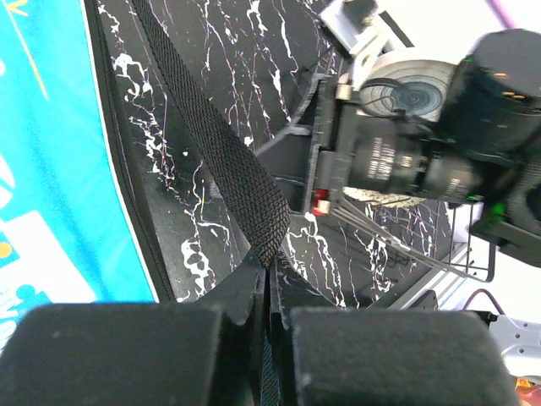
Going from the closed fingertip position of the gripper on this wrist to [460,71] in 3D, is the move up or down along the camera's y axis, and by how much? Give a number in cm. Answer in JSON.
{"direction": "up", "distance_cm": 9.7}

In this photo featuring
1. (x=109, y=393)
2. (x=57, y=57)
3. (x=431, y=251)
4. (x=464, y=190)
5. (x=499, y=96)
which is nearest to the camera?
(x=109, y=393)

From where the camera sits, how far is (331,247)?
1.550ft

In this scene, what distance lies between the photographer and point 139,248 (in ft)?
0.942

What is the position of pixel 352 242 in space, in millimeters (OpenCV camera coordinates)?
(123, 55, 502)

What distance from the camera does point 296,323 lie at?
33mm

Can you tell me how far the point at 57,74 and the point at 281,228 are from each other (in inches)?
10.70

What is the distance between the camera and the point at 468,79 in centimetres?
18.2

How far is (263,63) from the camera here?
0.419 metres

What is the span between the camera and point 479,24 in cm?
61.6

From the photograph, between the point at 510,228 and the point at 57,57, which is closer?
the point at 510,228

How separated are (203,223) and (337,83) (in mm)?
203

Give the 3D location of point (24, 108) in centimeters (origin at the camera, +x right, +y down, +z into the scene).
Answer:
(-19.8, -7.8, 26.1)

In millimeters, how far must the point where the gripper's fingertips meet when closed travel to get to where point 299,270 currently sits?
292

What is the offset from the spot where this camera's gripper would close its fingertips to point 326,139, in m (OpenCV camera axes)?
(0.040, -0.065, 0.077)

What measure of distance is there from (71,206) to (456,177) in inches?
11.89

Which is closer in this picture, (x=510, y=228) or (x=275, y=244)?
(x=275, y=244)

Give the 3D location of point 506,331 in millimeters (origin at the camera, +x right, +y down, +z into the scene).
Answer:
(311, 167, 432)

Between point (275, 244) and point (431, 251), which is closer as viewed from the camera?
point (275, 244)

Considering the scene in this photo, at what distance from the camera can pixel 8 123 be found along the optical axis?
253 mm

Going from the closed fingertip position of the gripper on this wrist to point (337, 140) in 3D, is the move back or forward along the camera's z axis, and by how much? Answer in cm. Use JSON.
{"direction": "forward", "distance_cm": 7.5}

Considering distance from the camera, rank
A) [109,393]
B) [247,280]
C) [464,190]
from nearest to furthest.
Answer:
[109,393] < [247,280] < [464,190]

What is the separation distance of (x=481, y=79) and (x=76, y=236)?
0.305 m

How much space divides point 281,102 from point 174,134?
0.160 m

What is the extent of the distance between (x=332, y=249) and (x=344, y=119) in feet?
0.928

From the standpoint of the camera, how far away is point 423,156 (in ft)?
0.761

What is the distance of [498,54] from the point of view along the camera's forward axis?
17.6 cm
